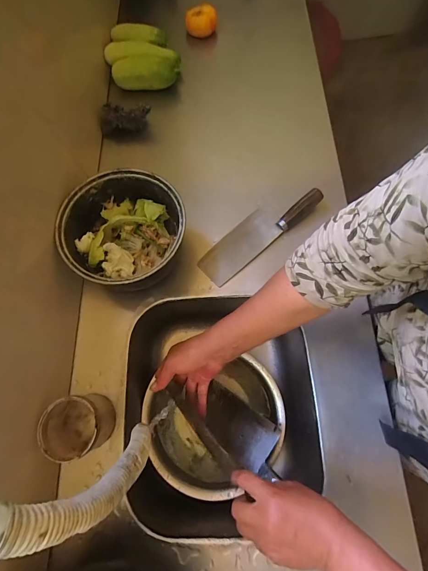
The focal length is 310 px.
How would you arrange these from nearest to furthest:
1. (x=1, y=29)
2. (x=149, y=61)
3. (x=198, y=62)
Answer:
(x=149, y=61) → (x=198, y=62) → (x=1, y=29)

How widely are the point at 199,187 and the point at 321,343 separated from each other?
50.5cm

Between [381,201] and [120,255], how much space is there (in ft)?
1.32

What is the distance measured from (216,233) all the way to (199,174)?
0.551ft

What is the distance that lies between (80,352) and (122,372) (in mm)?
82

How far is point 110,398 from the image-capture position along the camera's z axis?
51.6 centimetres

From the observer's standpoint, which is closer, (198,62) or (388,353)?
(388,353)

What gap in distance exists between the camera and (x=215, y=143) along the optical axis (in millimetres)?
820

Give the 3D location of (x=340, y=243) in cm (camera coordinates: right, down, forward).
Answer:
(13.8, -4.7, 34.4)

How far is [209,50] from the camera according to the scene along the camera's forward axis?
765 mm

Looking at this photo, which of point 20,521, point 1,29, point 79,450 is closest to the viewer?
point 20,521

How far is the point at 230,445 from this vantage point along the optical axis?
569 millimetres

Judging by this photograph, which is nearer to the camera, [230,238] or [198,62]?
[230,238]

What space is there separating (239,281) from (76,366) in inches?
12.65

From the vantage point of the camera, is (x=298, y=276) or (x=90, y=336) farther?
(x=90, y=336)

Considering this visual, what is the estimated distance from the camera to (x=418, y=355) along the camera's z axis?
1.259 ft

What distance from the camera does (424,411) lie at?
0.40 m

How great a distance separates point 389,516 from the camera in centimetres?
50.5

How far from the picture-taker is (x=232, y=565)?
1.484ft

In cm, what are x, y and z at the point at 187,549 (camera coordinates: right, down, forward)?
(-3.8, 37.4, 46.1)

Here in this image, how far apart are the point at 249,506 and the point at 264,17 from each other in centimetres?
97.4

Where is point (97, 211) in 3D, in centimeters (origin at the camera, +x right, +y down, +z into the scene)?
(-22.4, -14.2, 57.4)

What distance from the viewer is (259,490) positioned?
0.38 m
